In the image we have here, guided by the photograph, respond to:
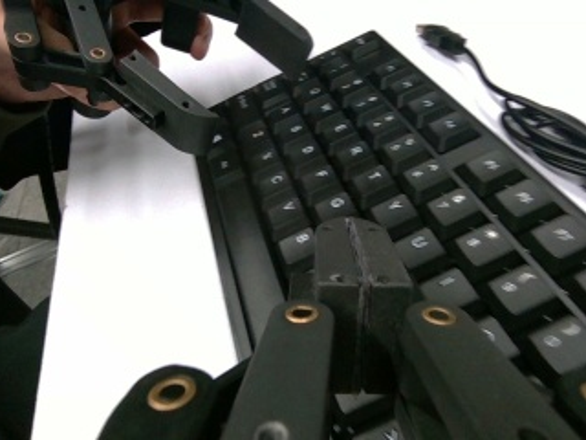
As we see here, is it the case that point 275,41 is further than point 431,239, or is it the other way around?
point 275,41

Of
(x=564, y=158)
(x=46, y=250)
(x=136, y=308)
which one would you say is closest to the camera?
(x=564, y=158)

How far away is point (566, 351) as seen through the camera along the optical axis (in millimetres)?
104

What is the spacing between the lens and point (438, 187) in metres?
0.153

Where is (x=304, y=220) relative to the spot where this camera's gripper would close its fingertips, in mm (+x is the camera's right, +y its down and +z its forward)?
(-8, -6, 52)

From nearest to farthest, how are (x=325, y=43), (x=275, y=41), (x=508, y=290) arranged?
(x=508, y=290) < (x=275, y=41) < (x=325, y=43)

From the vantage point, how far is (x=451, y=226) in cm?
14.0

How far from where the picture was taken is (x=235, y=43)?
1.048 ft

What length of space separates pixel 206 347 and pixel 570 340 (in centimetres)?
12.5

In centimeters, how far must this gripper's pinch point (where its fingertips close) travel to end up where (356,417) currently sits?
5.0

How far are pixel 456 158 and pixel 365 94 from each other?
65 millimetres

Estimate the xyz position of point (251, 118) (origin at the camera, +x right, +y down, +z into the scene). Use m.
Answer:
(-0.023, -0.056, 0.222)

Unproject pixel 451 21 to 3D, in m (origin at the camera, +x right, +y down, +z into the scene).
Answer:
(0.104, -0.131, 0.257)

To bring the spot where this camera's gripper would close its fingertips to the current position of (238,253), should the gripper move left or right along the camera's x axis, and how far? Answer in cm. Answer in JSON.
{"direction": "left", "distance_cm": 3.5}

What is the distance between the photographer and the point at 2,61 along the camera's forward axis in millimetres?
197

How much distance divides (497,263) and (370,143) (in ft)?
0.265

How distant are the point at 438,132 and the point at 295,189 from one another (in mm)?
66

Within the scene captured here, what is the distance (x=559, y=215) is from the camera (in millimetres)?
131

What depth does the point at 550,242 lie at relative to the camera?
123 millimetres

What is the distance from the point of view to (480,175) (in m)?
0.148

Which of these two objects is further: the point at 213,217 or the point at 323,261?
the point at 213,217

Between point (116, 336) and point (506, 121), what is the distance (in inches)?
7.96

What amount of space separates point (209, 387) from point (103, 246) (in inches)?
7.28

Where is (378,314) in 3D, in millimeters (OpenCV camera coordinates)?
(16, 17, 72)

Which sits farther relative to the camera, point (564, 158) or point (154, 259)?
point (154, 259)

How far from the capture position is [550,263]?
12.2cm

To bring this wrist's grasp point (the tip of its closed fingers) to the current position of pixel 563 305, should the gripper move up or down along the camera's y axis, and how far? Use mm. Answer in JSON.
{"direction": "down", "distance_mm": 19}
